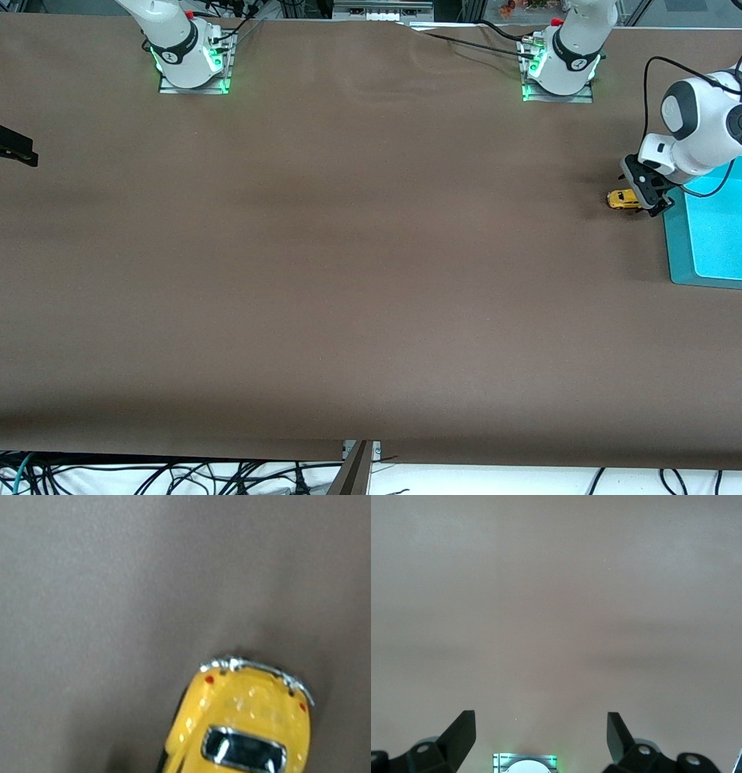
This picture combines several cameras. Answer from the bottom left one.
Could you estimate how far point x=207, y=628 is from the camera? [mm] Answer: About 172 mm
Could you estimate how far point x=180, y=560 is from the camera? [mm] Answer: About 169 mm
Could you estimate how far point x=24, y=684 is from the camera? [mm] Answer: About 179 mm
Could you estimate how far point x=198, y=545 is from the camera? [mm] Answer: About 168 mm
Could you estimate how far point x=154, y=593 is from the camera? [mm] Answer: About 172 mm
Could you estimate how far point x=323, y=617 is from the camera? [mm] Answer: About 169 mm
